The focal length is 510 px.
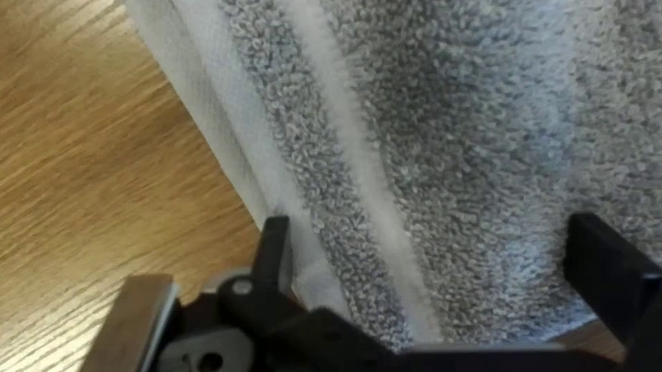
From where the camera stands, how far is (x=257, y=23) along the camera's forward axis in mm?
148

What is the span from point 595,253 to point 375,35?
85 mm

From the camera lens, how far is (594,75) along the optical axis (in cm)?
14.2

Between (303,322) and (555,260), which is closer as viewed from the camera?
(303,322)

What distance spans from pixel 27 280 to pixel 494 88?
0.174 metres

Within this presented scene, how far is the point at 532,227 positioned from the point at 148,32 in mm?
132

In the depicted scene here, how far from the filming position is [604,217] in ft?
0.504

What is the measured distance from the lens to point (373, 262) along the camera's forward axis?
0.164m

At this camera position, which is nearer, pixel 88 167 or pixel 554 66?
pixel 554 66

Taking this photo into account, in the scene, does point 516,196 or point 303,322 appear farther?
point 516,196

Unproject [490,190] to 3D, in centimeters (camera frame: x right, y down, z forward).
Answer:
(4.8, 0.1, 15.1)

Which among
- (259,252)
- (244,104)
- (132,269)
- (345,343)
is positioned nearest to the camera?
(345,343)

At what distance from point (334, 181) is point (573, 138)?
2.82 inches

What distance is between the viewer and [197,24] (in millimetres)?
151

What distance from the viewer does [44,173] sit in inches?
6.95

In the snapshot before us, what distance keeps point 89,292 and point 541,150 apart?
0.162 meters

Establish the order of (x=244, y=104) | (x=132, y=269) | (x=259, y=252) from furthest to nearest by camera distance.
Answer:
1. (x=132, y=269)
2. (x=244, y=104)
3. (x=259, y=252)

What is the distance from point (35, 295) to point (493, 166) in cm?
16.8

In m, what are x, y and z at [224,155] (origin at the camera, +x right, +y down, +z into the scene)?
(-0.035, -0.010, 0.168)

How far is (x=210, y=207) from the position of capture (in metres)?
0.175

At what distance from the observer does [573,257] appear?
0.493 feet

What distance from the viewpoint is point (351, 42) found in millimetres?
146

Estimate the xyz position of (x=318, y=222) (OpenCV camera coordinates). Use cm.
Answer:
(-0.4, 1.2, 16.2)
